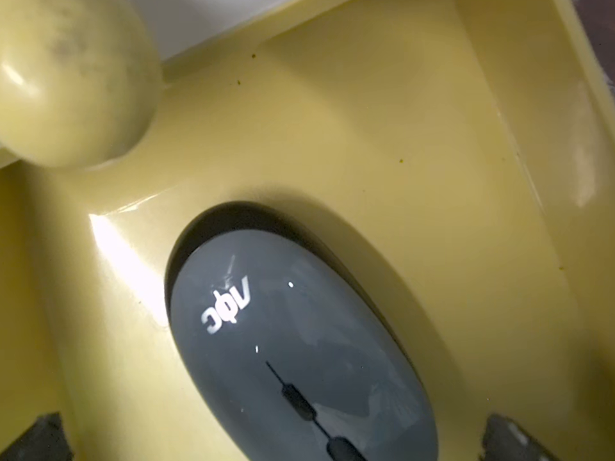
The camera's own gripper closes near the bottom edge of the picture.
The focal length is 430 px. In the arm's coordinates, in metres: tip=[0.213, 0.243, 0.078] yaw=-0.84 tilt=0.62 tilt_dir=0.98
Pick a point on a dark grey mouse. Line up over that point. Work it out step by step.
Dark grey mouse: at (300, 388)
Going straight down, the gripper lands at: (293, 394)
Error right in the image ≈ 0.002 m
Error up in the image ≈ 0.001 m
Image right, in the arm's axes = (cos(yaw), sin(yaw)) = (cos(-0.84), sin(-0.84)) = (0.667, -0.745)
Image up, in the arm's axes = (-sin(yaw), cos(yaw)) = (0.745, 0.667)
Move = error right * image right + error up * image up = 0.002 * (0.667, -0.745) + 0.001 * (0.745, 0.667) = (0.002, -0.001) m
Goal = tip + move = (0.213, 0.243) + (0.002, -0.001) = (0.215, 0.242) m
Length of the move = sqrt(0.002^2 + (-0.001)^2) = 0.002 m
Lined up before the move (within 0.02 m)? 0.002 < 0.02, so yes
